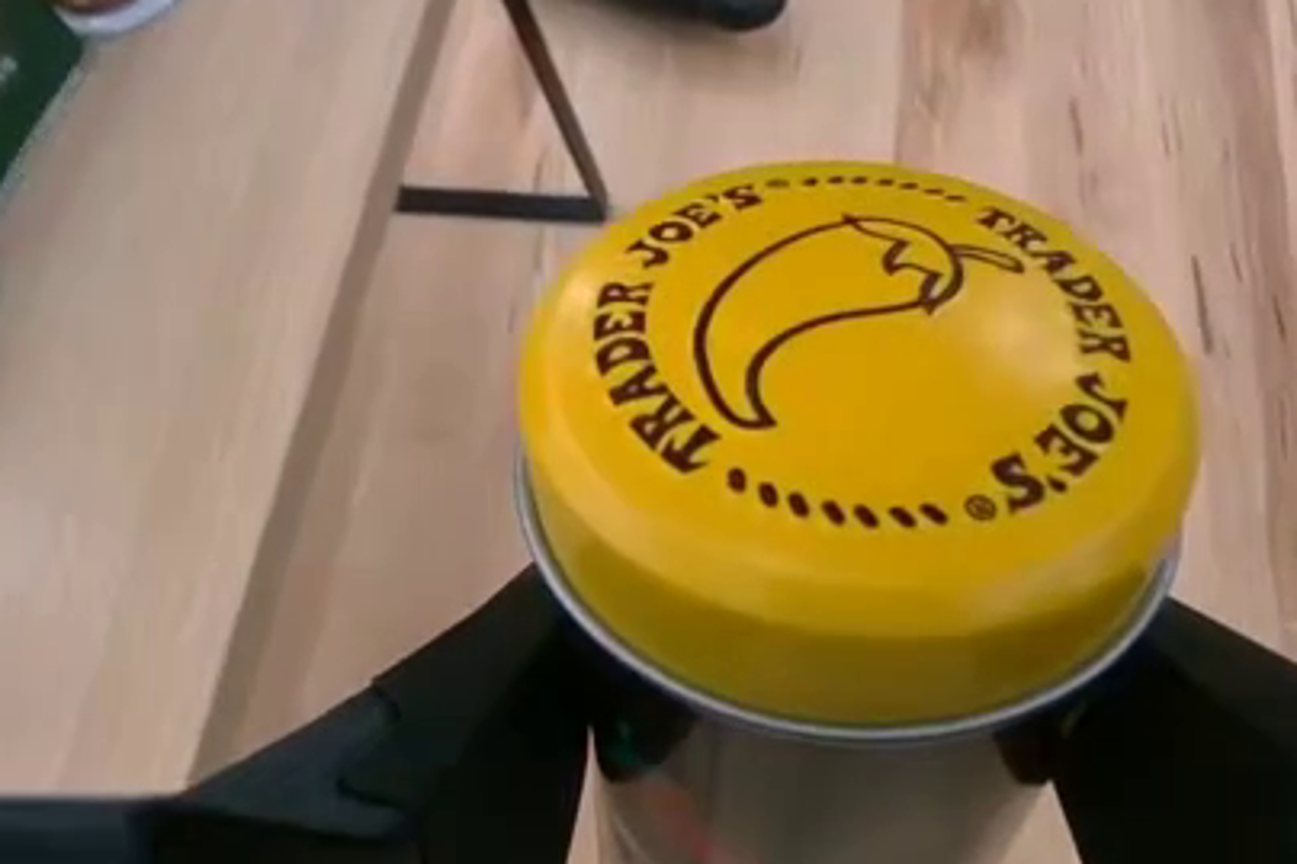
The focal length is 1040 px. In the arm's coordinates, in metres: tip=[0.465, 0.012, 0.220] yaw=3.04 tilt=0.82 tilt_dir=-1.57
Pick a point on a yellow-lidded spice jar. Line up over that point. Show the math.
Yellow-lidded spice jar: pixel (858, 451)
Going straight down, the gripper lands at: (817, 610)
Offset right in the picture ≈ 0.003 m
Offset up in the picture ≈ -0.004 m
Picture right, in the arm's axes = (cos(yaw), sin(yaw)) = (cos(3.04), sin(3.04)) = (-0.995, 0.101)
Picture up, in the arm's axes = (-sin(yaw), cos(yaw)) = (-0.101, -0.995)
Move = offset right × picture right + offset up × picture up = 0.003 × (-0.995, 0.101) + (-0.004) × (-0.101, -0.995) = (-0.003, 0.004) m
New position = tip + move = (0.465, 0.012) + (-0.003, 0.004) = (0.462, 0.016) m
Distance to move = √((-0.003)² + 0.004²) = 0.005 m
Already lined up (within 0.02 m)? 0.005 < 0.02, so yes
